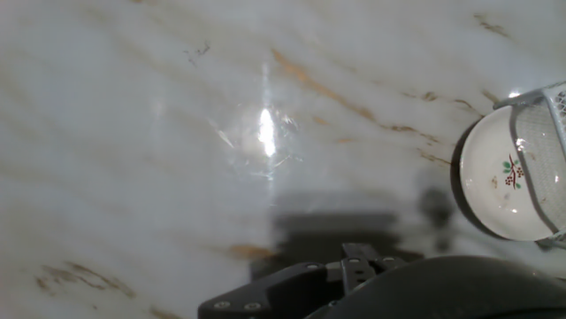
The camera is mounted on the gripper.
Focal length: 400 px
d(the surface at column 131, row 305, the surface at column 283, row 195) (centimetres): 14
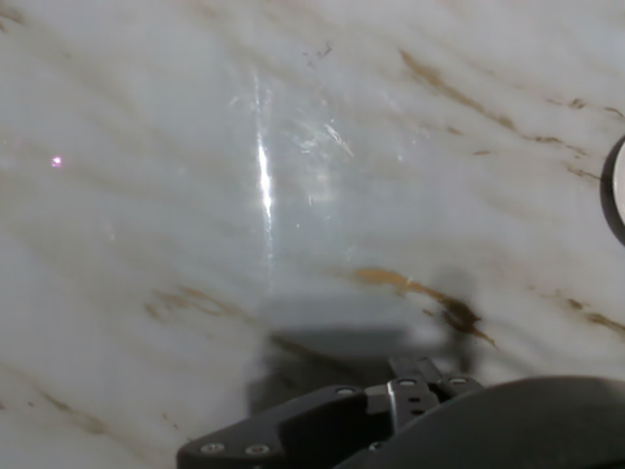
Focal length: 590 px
d(the surface at column 452, row 276, the surface at column 216, row 115) (centimetres): 20
